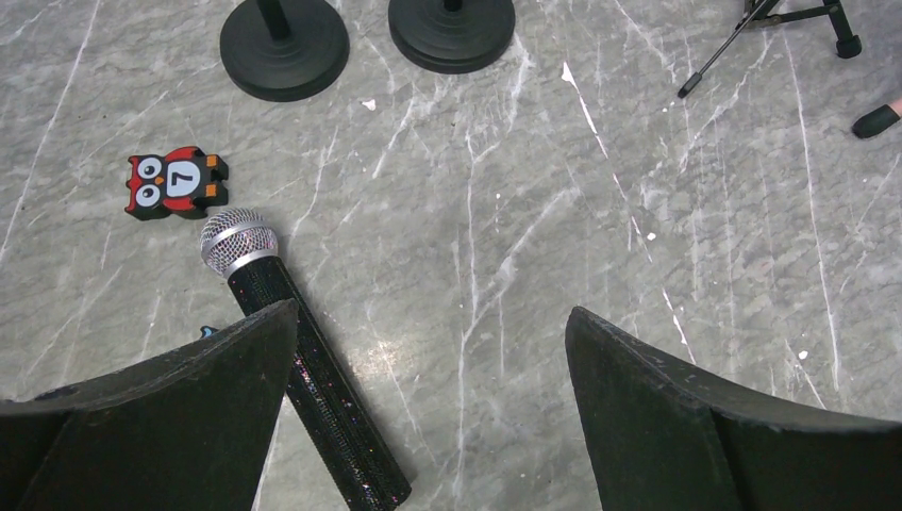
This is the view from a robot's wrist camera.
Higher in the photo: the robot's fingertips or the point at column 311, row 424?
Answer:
In the photo, the robot's fingertips appear higher than the point at column 311, row 424.
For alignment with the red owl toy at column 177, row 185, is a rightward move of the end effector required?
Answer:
no
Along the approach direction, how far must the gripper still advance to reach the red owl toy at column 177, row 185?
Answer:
17.9cm or so.
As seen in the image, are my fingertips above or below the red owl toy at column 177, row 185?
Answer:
In the image, the fingertips are below the red owl toy at column 177, row 185.
